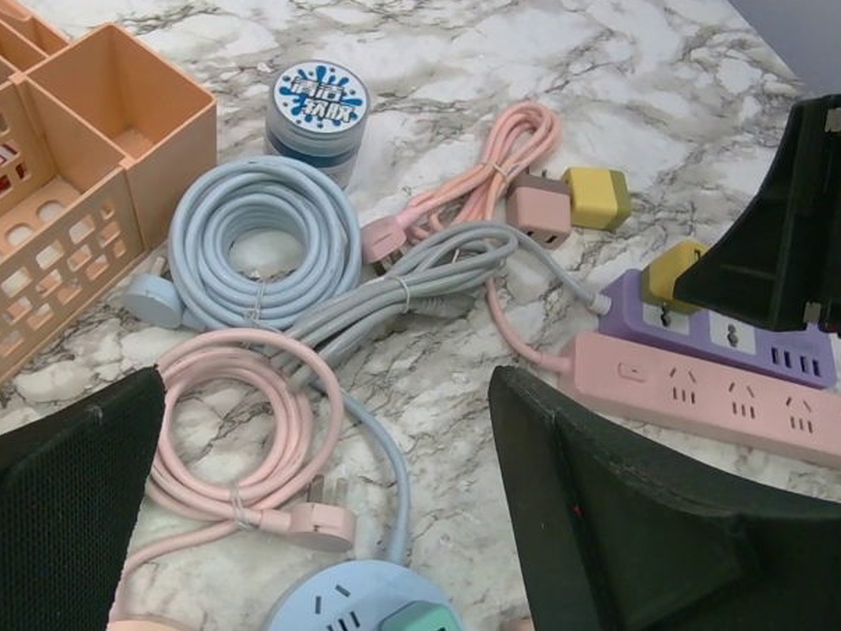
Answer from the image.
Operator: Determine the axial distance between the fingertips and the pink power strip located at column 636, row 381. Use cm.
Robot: 12.4 cm
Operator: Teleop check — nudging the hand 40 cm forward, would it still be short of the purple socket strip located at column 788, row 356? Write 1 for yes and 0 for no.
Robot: 0
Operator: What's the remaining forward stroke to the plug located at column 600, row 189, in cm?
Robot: 26.9 cm
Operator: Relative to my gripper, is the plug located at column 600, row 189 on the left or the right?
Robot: Right
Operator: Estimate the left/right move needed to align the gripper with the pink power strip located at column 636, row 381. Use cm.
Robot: 18.5 cm right
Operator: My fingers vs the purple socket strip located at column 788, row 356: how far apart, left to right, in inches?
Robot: 12.0 in right
